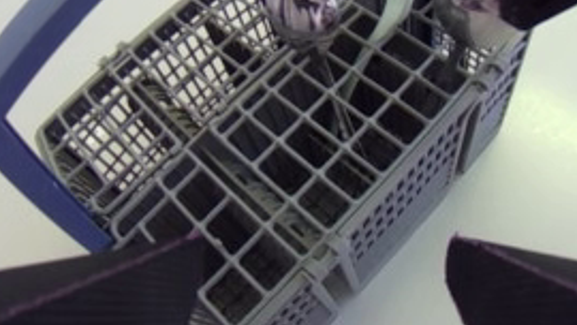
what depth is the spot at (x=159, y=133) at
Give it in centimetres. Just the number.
21
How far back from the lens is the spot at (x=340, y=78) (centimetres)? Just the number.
20
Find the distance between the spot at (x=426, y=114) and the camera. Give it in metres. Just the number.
0.19
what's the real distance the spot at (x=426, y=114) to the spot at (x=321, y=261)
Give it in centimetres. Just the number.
7
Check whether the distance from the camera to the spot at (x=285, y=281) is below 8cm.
no
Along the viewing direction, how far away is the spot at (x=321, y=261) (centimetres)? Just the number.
17
